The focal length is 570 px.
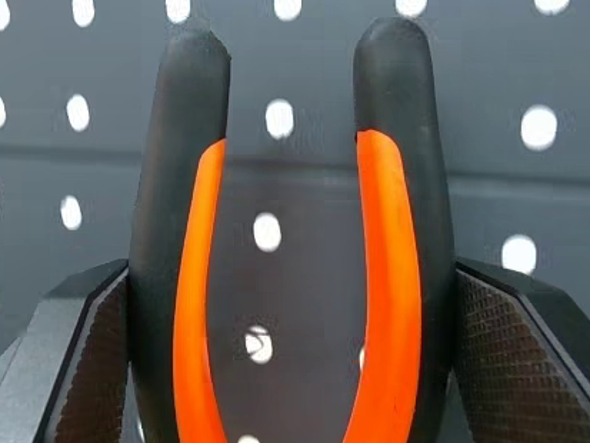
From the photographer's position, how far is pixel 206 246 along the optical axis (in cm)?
8.3

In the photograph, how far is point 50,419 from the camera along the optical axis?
0.190ft

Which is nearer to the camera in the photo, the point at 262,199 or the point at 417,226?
the point at 417,226

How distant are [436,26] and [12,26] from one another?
0.096m

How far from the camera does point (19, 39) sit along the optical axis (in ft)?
0.419

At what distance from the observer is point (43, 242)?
129 millimetres

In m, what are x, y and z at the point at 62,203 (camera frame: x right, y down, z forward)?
(-0.055, -0.004, 0.128)

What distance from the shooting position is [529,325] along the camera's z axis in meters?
0.074

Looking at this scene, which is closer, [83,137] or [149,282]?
[149,282]

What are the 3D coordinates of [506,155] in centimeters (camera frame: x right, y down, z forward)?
(3.9, -1.2, 10.9)

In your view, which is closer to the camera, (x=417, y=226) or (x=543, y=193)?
(x=417, y=226)

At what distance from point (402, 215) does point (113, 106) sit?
0.073 metres

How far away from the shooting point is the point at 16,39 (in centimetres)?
12.8

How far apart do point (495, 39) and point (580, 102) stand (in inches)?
0.74

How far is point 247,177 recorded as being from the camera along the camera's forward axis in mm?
121

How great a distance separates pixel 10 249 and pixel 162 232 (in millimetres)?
70

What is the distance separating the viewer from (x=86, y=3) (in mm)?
124

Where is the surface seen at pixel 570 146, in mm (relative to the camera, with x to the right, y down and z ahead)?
(49, -14, 108)

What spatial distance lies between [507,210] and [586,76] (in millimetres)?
27

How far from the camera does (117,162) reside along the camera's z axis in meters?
0.125

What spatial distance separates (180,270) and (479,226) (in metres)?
0.059
